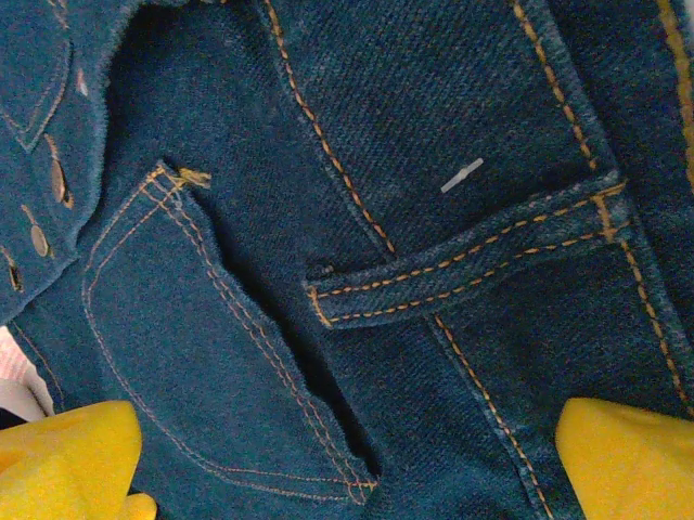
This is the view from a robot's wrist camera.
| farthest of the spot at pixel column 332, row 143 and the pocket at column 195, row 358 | The pocket at column 195, row 358. |
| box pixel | No box in this image. |
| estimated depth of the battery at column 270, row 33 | No battery in view. |
